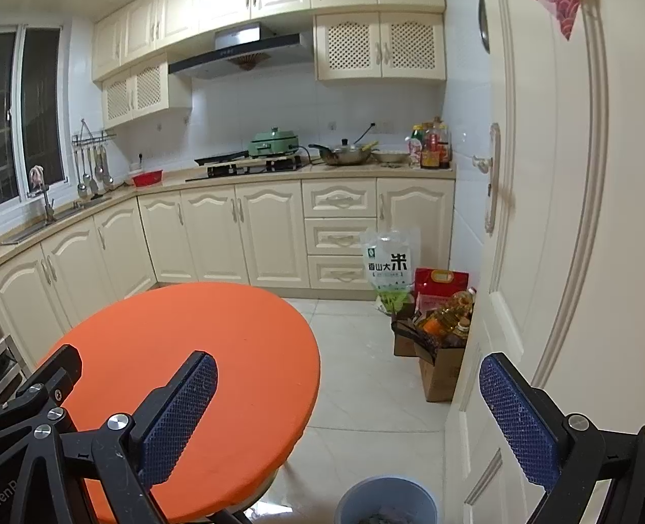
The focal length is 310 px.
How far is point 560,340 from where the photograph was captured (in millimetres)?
325

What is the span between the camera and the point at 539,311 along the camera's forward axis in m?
0.399

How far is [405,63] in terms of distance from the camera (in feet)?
4.988

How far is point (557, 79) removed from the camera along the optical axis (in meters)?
0.282

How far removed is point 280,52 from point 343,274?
1435mm

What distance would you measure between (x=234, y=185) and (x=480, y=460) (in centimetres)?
176.9

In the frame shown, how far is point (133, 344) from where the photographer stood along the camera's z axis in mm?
499

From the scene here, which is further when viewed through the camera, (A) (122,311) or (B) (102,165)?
(B) (102,165)

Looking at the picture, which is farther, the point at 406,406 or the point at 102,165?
the point at 102,165

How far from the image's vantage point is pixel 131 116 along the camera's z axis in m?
1.917

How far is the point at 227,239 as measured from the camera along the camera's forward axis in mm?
1942

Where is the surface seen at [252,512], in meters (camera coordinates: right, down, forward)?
(-0.250, 0.825, 0.782)

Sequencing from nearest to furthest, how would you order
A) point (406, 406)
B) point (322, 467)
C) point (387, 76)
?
point (322, 467) → point (406, 406) → point (387, 76)

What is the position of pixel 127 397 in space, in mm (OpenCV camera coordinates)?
(-299, 202, 377)

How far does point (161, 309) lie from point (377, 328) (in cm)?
128.0

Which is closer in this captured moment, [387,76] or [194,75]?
[387,76]

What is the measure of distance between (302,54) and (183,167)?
133.1 centimetres

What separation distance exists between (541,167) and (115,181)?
9.421 ft

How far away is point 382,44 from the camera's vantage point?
1494 mm

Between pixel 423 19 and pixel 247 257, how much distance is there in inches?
72.86

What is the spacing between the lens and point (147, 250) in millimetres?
2123

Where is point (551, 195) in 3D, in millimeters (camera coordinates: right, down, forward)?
(326, -98, 357)

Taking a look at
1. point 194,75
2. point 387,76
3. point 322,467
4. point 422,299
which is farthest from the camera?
point 194,75
